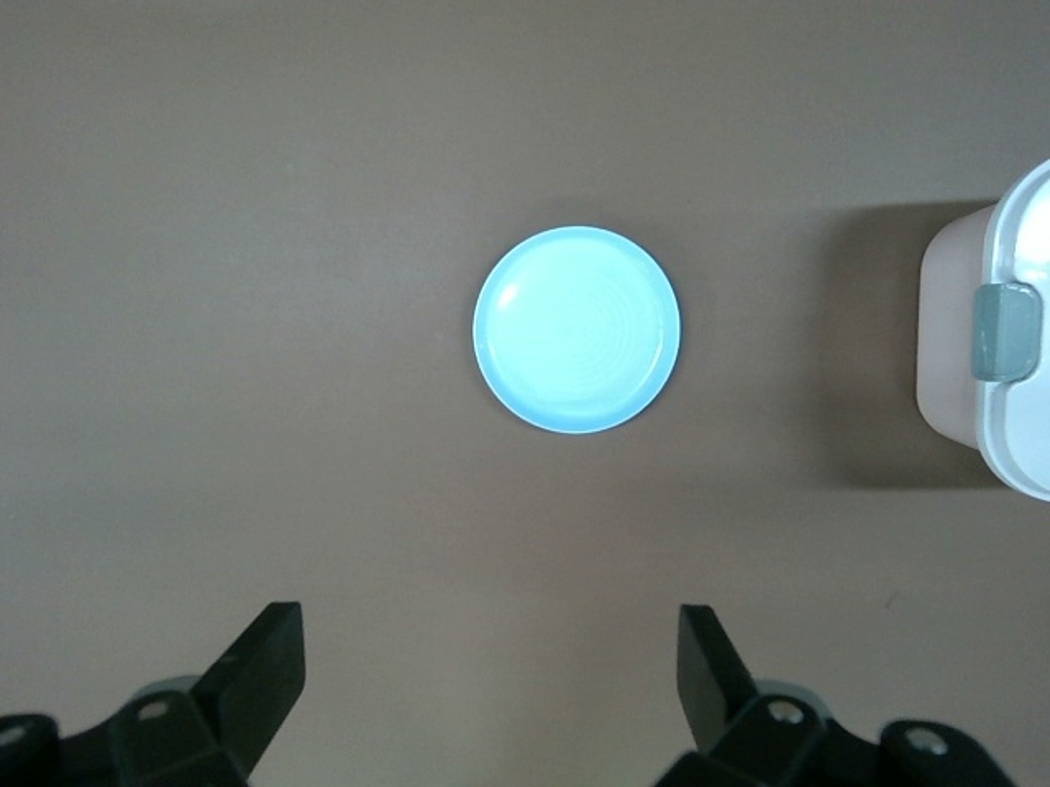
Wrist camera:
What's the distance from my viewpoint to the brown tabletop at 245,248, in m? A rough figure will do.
0.60 m

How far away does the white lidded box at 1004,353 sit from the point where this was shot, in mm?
417 mm

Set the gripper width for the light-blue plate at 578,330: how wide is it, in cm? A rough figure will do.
19 cm

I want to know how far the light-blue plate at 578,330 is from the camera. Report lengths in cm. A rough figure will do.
58 cm

